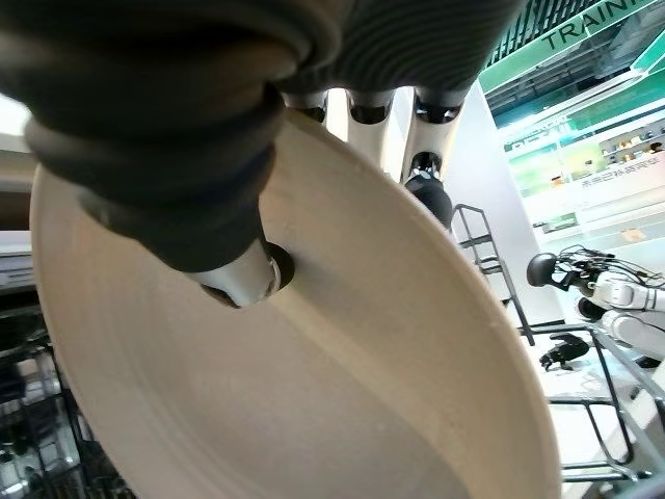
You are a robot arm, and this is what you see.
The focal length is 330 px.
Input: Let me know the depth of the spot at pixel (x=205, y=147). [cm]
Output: Its depth is about 5.1 cm.
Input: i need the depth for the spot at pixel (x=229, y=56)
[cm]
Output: 4.7 cm.
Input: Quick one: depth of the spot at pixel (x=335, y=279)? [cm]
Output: Its depth is about 11.6 cm.
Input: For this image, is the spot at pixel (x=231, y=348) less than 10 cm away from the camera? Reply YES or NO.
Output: NO
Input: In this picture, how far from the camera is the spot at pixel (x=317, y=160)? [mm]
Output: The depth is 79 mm.
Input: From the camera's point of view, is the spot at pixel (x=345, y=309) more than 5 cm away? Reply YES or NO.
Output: YES
